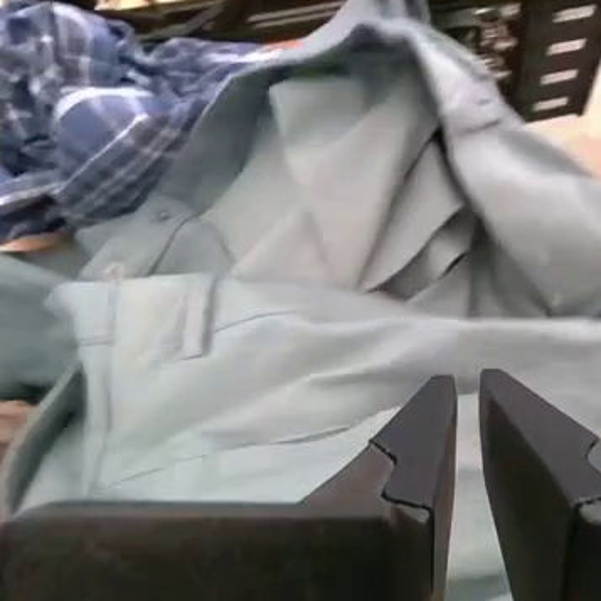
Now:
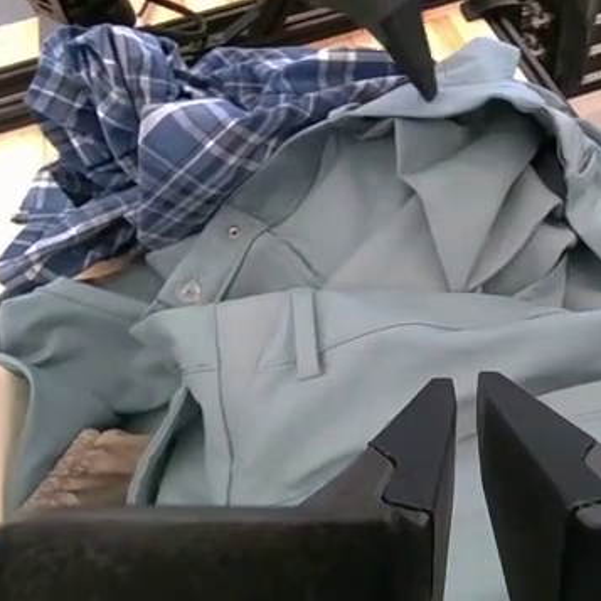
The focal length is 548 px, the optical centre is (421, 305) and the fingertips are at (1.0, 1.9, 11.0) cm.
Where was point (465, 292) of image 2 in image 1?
[355, 287]
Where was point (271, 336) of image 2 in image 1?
[165, 315]
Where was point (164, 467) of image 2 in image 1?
[52, 437]
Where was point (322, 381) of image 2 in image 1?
[204, 361]
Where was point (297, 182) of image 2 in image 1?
[222, 172]
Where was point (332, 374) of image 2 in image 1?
[214, 355]
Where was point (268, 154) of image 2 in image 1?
[182, 144]
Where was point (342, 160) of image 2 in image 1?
[266, 154]
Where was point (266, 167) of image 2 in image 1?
[184, 155]
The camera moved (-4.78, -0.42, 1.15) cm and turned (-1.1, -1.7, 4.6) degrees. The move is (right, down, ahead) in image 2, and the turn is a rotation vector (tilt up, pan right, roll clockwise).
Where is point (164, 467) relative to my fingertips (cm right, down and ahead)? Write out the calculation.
Match in image 1: (52, 437)
Lens distortion: small
Corrected for the turn = (52, 437) rotated by (1.1, 1.7, -4.6) degrees = (88, 451)
Disparity in x = 88 − 164 = -76 px
Pixels from centre = 88 − 421 = -333 px
Depth = (focal length × move right − pixels from centre × move ahead) / disparity = (548 × (-4.78) − (-333) × 1.15) / (-76) = (-2619.44 − (-382.95)) / (-76) = -2236.49 / (-76) = 29.4 cm
Right of the camera ≈ -14.0 cm
Down from the camera ≈ 8.8 cm
Offset = (right, down, depth) − fingertips = (-14.0, 8.8, 29.4) − (1.0, 1.9, 11.0) = (-15.0, 6.9, 18.4) cm
Between the fingers? no
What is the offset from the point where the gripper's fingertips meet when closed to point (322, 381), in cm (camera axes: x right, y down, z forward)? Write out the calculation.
Match in image 1: (204, 361)
Lens distortion: small
Corrected for the turn = (204, 361) rotated by (1.1, 1.7, -4.6) degrees = (228, 366)
Disparity in x = 228 − 322 = -94 px
Pixels from centre = 228 − 421 = -193 px
Depth = (focal length × move right − pixels from centre × move ahead) / disparity = (548 × (-4.78) − (-193) × 1.15) / (-94) = (-2619.44 − (-221.95)) / (-94) = -2397.49 / (-94) = 25.5 cm
Right of the camera = (x − centre x) × depth / focal length = (322 − 421) × 25.5 / 548 = -4.6 cm
Down from the camera = (y − centre y) × depth / focal length = (381 − 305) × 25.5 / 548 = 3.5 cm
Offset = (right, down, depth) − fingertips = (-4.6, 3.5, 25.5) − (1.0, 1.9, 11.0) = (-5.6, 1.6, 14.5) cm
Between the fingers? no
